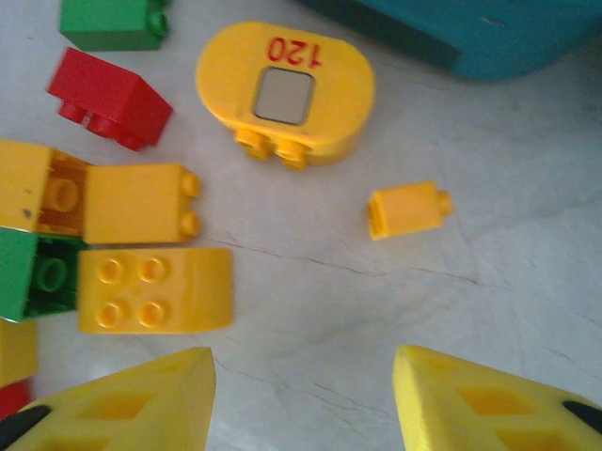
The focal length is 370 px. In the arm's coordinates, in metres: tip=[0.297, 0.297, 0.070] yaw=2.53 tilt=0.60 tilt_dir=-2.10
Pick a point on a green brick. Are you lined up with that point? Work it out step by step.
Green brick: pixel (95, 23)
Where the gripper would land if lowered vertically: (309, 333)
Error right in the picture ≈ -0.088 m
Error up in the picture ≈ 0.129 m
Picture right, in the arm's axes = (cos(yaw), sin(yaw)) = (cos(2.53), sin(2.53)) = (-0.819, 0.574)
Picture up, in the arm's axes = (-sin(yaw), cos(yaw)) = (-0.574, -0.819)
Move = error right × picture right + error up × picture up = -0.088 × (-0.819, 0.574) + 0.129 × (-0.574, -0.819) = (-0.002, -0.156) m
Target = tip + move = (0.297, 0.297) + (-0.002, -0.156) = (0.295, 0.141) m
Distance to move = √((-0.002)² + (-0.156)²) = 0.156 m
Lined up (within 0.02 m)? 0.156 ≥ 0.02, so no
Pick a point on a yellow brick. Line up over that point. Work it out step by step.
Yellow brick: pixel (133, 290)
Where the gripper would land if lowered vertically: (309, 333)
Error right in the picture ≈ -0.064 m
Error up in the picture ≈ 0.018 m
Picture right, in the arm's axes = (cos(yaw), sin(yaw)) = (cos(2.53), sin(2.53)) = (-0.819, 0.574)
Picture up, in the arm's axes = (-sin(yaw), cos(yaw)) = (-0.574, -0.819)
Move = error right × picture right + error up × picture up = -0.064 × (-0.819, 0.574) + 0.018 × (-0.574, -0.819) = (0.042, -0.051) m
Target = tip + move = (0.297, 0.297) + (0.042, -0.051) = (0.339, 0.246) m
Distance to move = √(0.042² + (-0.051)²) = 0.066 m
Lined up before moving (within 0.02 m)? 0.066 ≥ 0.02, so no
